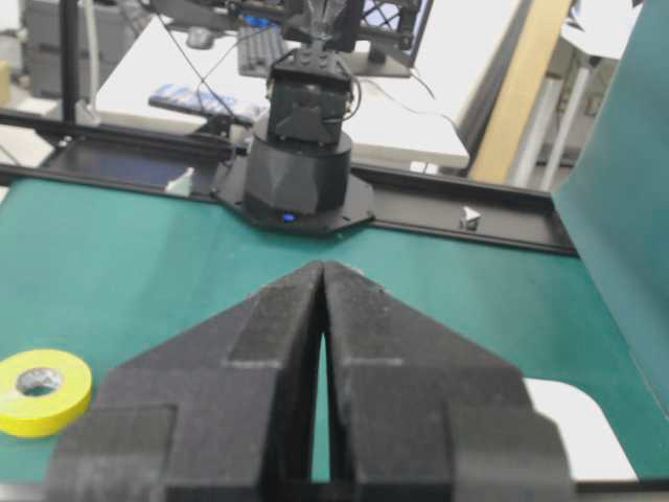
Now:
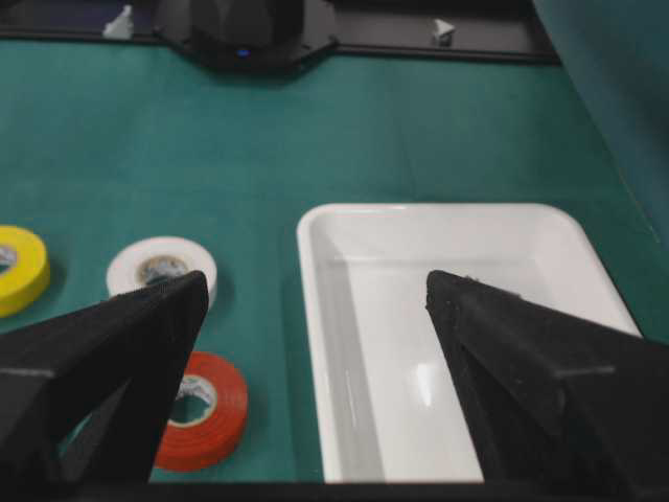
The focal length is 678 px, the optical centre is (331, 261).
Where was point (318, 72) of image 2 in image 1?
[354, 242]
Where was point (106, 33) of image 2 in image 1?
[167, 189]
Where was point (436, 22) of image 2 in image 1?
[464, 209]
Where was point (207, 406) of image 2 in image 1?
out of view
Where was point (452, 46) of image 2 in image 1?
[477, 231]
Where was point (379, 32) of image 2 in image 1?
[412, 213]
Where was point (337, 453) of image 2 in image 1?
out of view
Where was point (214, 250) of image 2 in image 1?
hidden
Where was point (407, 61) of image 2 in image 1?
[436, 240]
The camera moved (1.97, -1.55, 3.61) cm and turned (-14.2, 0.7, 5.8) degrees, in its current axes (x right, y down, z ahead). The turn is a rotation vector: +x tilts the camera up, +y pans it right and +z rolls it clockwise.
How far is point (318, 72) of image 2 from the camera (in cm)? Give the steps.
Same point in image 1: (354, 242)
Lens distortion: small
Without the rotation = (354, 242) rotated by (14.2, -0.7, -5.8) degrees = (336, 67)
Parallax in x = 336 − 318 = 18 px
Pixels from centre = 336 − 331 = 5 px
Depth = (focal length × move right − pixels from centre × move ahead) ÷ parallax = (678 × 1.97 − 5 × 3.61) ÷ 18 = (1335.66 − 18.05) ÷ 18 = 1317.61 ÷ 18 = 73.2 cm
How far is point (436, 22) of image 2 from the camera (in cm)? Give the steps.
Same point in image 1: (464, 209)
Lens distortion: small
Without the rotation = (464, 209) rotated by (14.2, -0.7, -5.8) degrees = (447, 20)
Parallax in x = 447 − 436 = 11 px
Pixels from centre = 447 − 331 = 116 px
Depth = (focal length × move right − pixels from centre × move ahead) ÷ parallax = (678 × 1.97 − 116 × 3.61) ÷ 11 = (1335.66 − 418.76) ÷ 11 = 916.9 ÷ 11 = 83.4 cm
